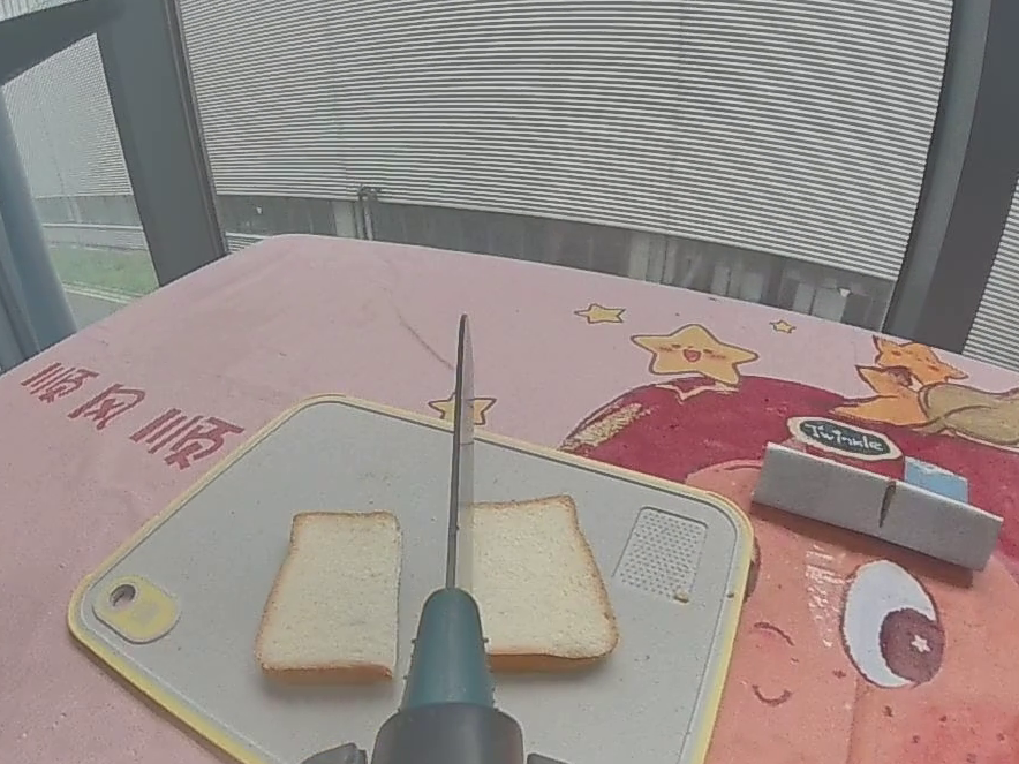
is the bread near (336, 598) thinner than 0.04 m across
Answer: No.
What depth would a depth sensor at the camera report for the bread near (336, 598), in m? Reply in plain English.
Answer: The bread near (336, 598) appears at a camera distance of 0.226 m.
